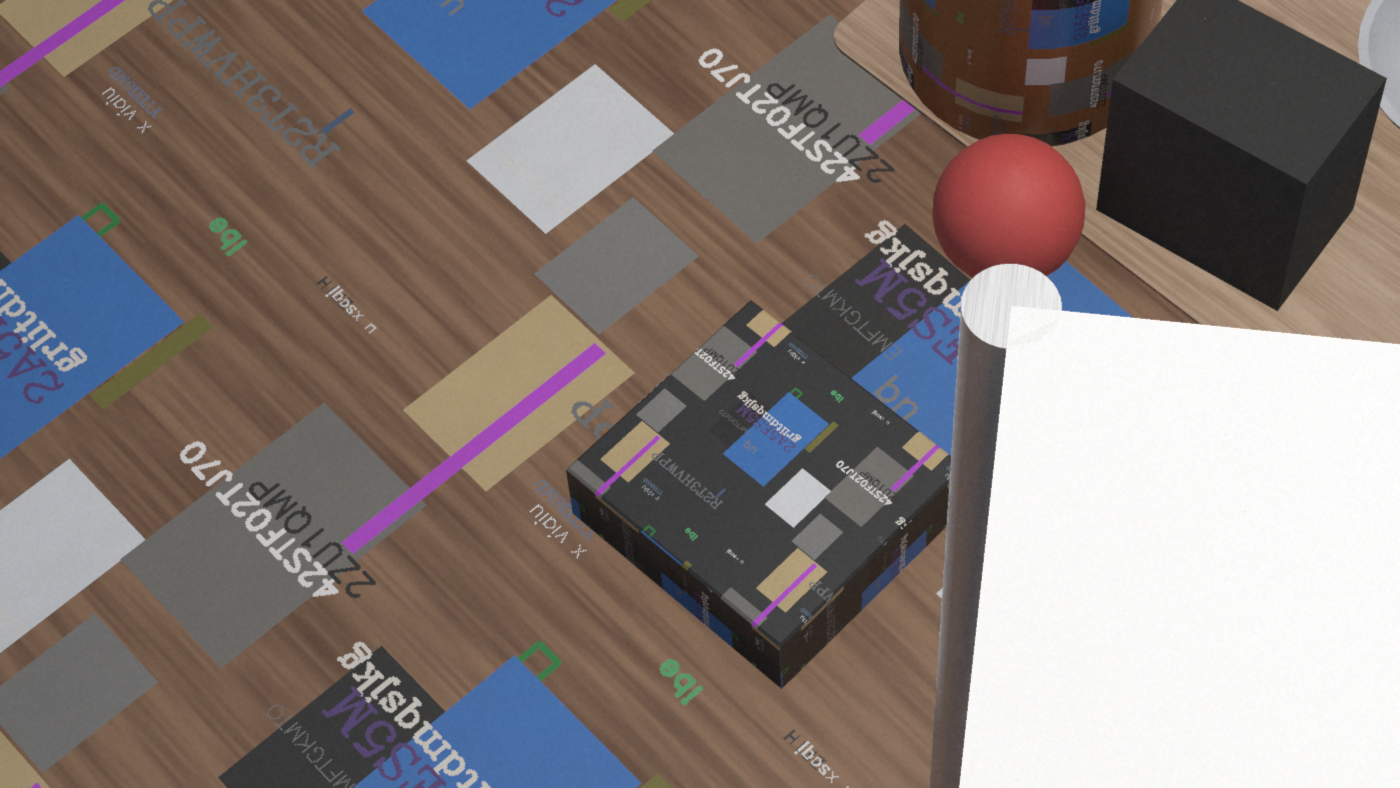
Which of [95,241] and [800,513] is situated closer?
[800,513]

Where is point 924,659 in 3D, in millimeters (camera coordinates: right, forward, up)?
(63, 871, -74)

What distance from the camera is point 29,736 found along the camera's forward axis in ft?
2.851

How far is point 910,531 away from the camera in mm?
868

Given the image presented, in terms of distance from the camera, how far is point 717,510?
2.840 feet

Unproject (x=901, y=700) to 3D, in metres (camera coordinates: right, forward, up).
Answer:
(0.056, 0.865, -0.085)

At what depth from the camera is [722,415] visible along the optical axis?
88.1 centimetres

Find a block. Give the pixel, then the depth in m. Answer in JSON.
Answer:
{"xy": [1237, 144], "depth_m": 0.873}

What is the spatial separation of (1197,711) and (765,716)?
13.76 inches

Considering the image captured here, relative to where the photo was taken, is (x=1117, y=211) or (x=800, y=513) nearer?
(x=800, y=513)

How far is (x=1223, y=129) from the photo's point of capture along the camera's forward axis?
0.875 meters

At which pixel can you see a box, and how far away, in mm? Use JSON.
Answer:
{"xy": [764, 492], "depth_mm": 868}

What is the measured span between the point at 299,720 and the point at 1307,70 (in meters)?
0.337

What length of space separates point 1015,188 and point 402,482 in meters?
0.196

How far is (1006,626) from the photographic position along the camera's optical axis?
0.531 metres

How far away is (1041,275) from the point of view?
56.7cm

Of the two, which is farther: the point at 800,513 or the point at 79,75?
the point at 79,75

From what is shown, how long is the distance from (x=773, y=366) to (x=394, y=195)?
0.143 metres

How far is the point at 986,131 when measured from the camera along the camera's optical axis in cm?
94.5
